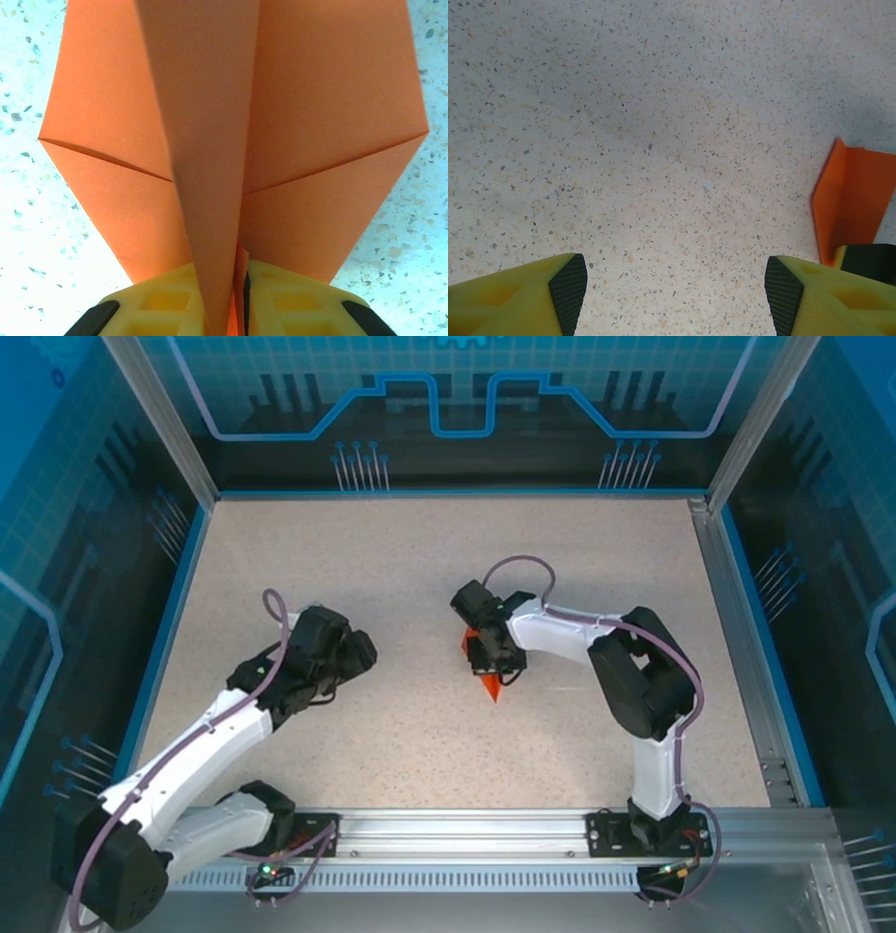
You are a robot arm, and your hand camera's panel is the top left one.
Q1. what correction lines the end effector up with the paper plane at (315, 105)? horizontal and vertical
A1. Right: 0.9 inches, then up: 2.2 inches.

